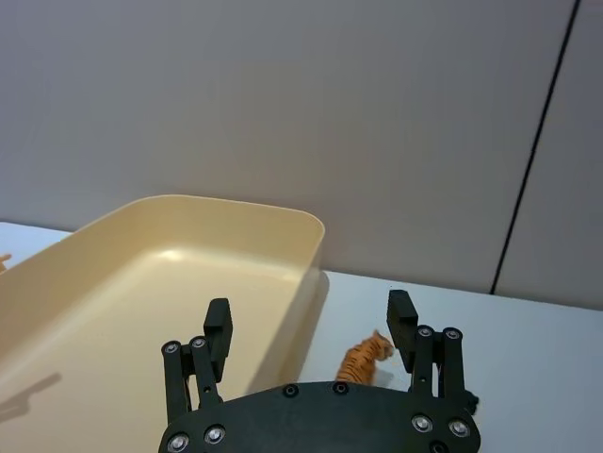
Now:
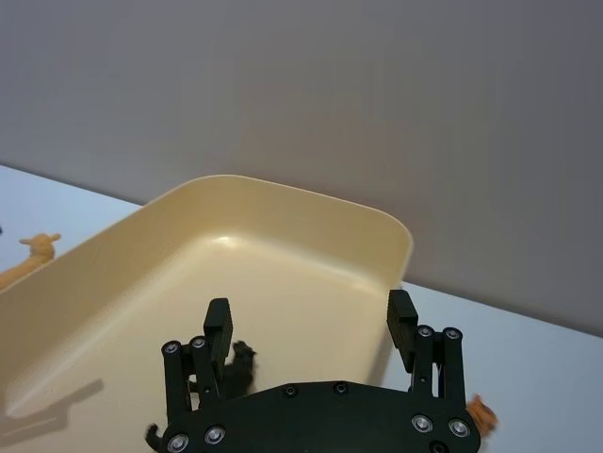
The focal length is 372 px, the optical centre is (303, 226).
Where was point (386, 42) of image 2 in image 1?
[288, 79]
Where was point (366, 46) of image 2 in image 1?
[273, 83]
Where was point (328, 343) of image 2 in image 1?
[263, 323]
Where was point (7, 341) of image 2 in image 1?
out of view
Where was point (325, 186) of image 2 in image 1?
[253, 197]
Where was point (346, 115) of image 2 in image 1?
[264, 137]
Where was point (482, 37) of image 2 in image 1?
[355, 73]
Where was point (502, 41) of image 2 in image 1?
[369, 75]
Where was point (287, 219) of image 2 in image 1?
[224, 228]
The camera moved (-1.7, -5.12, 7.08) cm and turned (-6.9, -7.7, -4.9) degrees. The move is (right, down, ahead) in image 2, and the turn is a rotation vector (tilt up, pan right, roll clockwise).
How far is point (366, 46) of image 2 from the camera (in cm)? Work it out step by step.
Match in image 1: (273, 83)
Lens distortion: small
With the camera's turn undone = (273, 83) rotated by (6.9, 7.7, 4.9) degrees = (338, 29)
Parallax in x = 338 - 366 = -28 px
Pixels from centre = 338 - 303 = 35 px
Depth = (focal length * move right - pixels from centre * move ahead) / parallax = (372 * (-1.7) - 35 * 7.08) / (-28) = (-632.4 - 247.8) / (-28) = -880.2 / (-28) = 31.4 cm
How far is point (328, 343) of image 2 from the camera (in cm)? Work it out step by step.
Match in image 1: (263, 323)
Lens distortion: small
With the camera's turn undone = (263, 323) rotated by (6.9, 7.7, 4.9) degrees = (307, 274)
Parallax in y = 274 - 343 = -69 px
Pixels from centre = 274 - 226 = 48 px
Depth = (focal length * move down - pixels from centre * move ahead) / parallax = (372 * (-5.12) - 48 * 7.08) / (-69) = (-1904.64 - 339.84) / (-69) = -2244.48 / (-69) = 32.5 cm
